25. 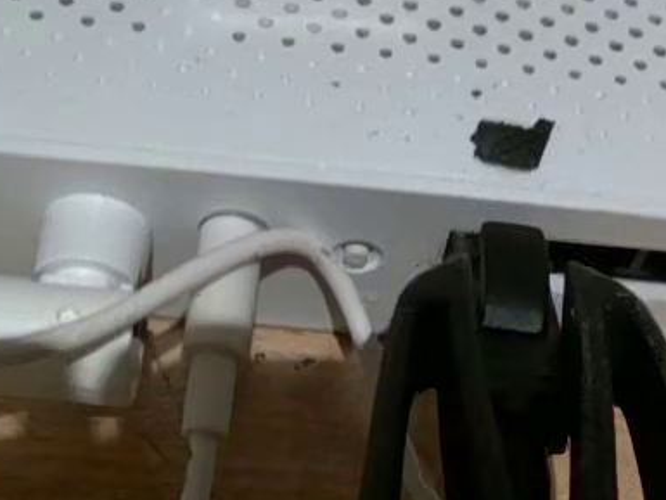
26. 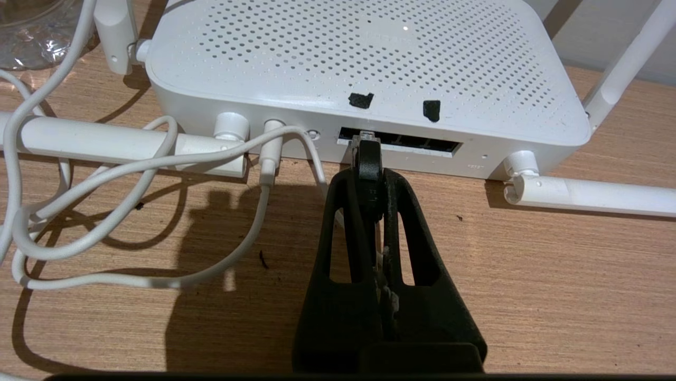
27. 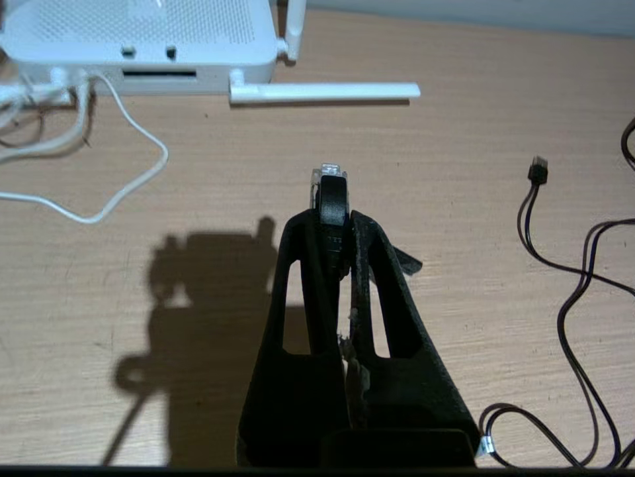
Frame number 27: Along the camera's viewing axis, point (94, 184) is thirteen inches out.
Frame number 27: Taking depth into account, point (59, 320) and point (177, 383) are four inches apart.
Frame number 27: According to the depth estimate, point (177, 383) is eleven inches from the camera.
